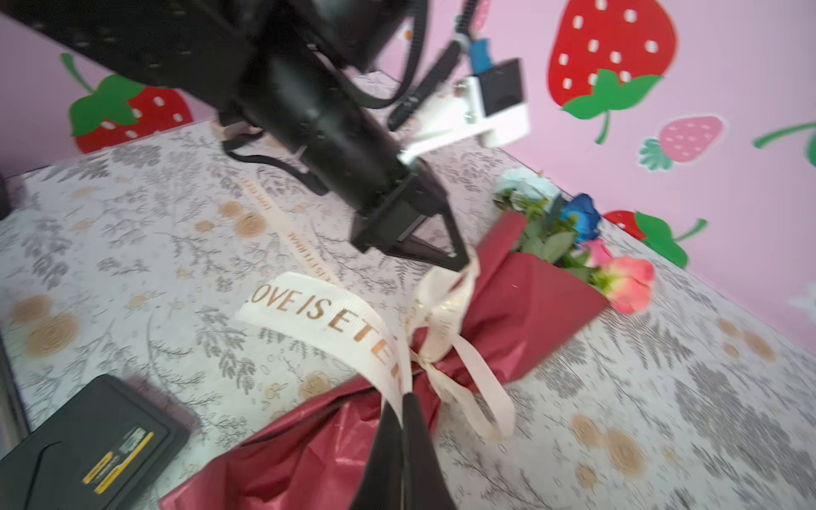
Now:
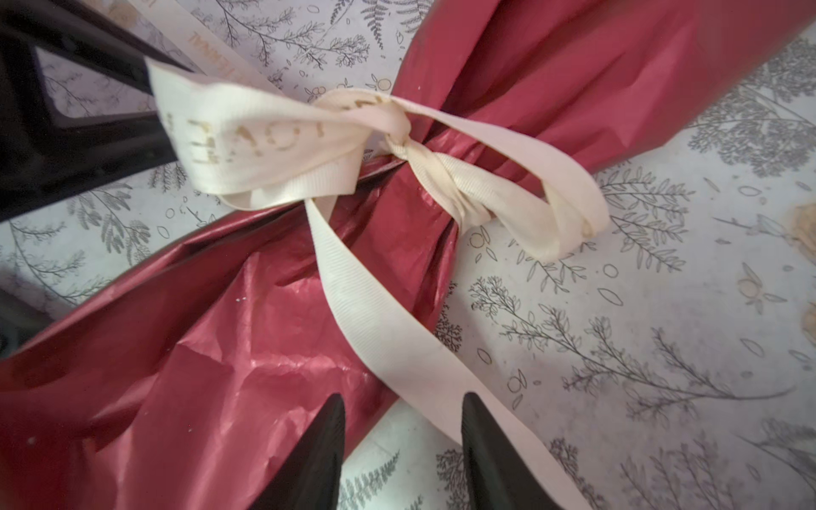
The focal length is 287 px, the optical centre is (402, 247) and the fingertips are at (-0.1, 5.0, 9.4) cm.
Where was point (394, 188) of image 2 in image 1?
[419, 382]
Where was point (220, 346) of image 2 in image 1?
[323, 451]
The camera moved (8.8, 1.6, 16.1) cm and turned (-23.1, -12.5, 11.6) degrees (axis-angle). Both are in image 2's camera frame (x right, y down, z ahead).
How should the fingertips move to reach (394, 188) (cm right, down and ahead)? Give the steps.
Match in image 1: (419, 382)
Lens distortion: small
Without the rotation = (419, 382) rotated by (23.1, 12.5, -11.6) degrees = (494, 249)
Parallax in x = 494 - 394 = 100 px
Pixels from centre = 494 - 402 = 92 px
Depth = (focal length * move right - pixels from centre * move ahead) / parallax = (287 * 8.8 - 92 * 16.1) / 100 = (2525.6 - 1481.2) / 100 = 1044.4 / 100 = 10.4 cm
Right of the camera ≈ -0.3 cm
Down from the camera ≈ -2.0 cm
Offset = (right, down, depth) - fingertips = (-0.3, -2.0, 10.4) - (-0.1, 5.0, 9.4) = (-0.2, -7.0, 1.0) cm
Between the fingers? no
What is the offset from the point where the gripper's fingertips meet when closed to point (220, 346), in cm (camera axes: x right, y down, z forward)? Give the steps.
Match in image 1: (323, 451)
Lens distortion: small
Without the rotation = (323, 451) rotated by (23.1, 12.5, -11.6) degrees = (419, 311)
Parallax in x = 419 - 220 = 199 px
Pixels from centre = 419 - 402 = 17 px
Depth = (focal length * move right - pixels from centre * move ahead) / parallax = (287 * 8.8 - 17 * 16.1) / 199 = (2525.6 - 273.7) / 199 = 2251.9 / 199 = 11.3 cm
Right of the camera ≈ -7.1 cm
Down from the camera ≈ 3.7 cm
Offset = (right, down, depth) - fingertips = (-7.1, 3.7, 11.3) - (-0.1, 5.0, 9.4) = (-7.0, -1.3, 1.9) cm
Between the fingers? no
